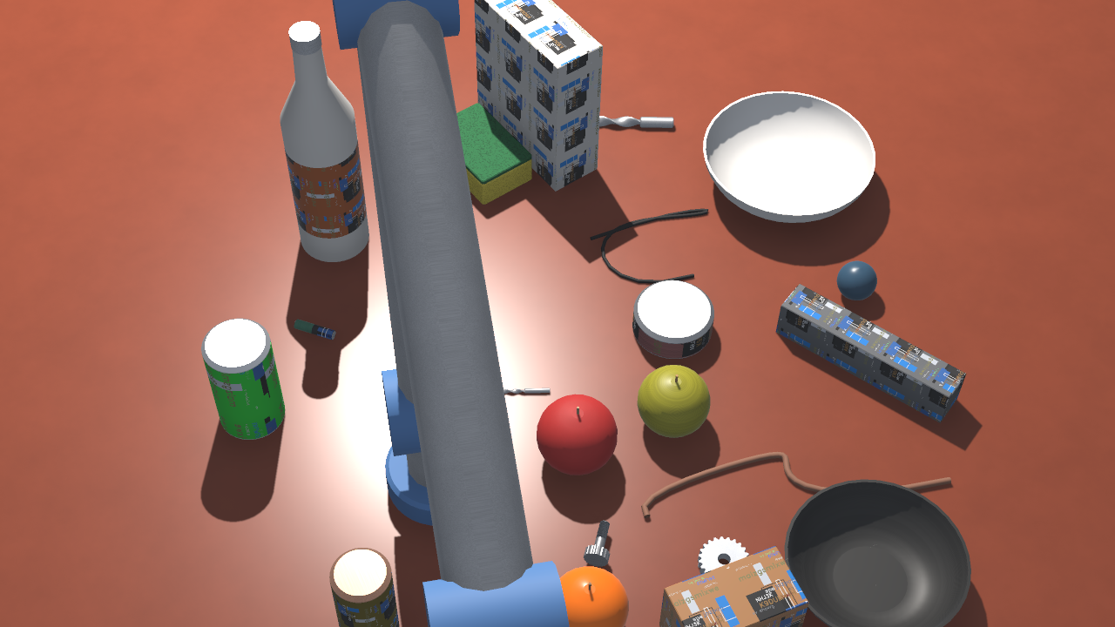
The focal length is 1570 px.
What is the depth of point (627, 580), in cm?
149.4
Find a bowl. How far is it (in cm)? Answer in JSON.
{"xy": [877, 556], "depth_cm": 150.8}
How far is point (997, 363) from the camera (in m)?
1.658
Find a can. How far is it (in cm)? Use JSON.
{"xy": [244, 378], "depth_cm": 150.2}
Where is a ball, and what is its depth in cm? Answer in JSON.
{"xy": [856, 280], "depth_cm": 167.7}
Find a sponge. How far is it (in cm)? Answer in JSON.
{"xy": [491, 155], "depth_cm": 178.1}
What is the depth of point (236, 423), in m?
1.561
